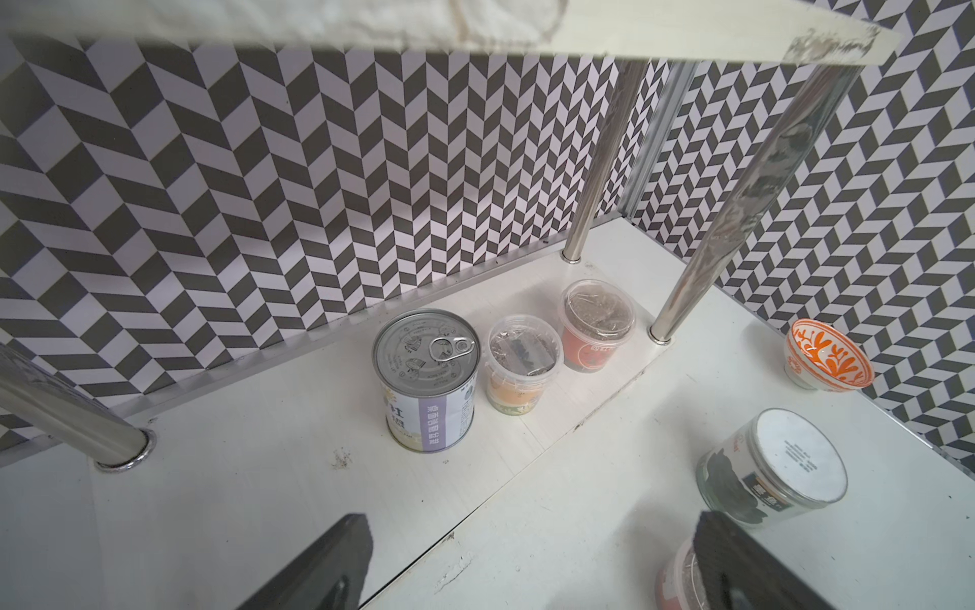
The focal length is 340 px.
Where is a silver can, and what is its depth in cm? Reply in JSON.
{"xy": [428, 346], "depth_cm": 24.5}
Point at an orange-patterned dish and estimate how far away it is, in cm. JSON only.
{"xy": [844, 363], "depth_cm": 49.8}
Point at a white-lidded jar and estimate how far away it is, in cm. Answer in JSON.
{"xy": [773, 473], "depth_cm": 29.8}
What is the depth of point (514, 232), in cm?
56.4
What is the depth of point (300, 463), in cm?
25.4
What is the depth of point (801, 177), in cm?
54.8
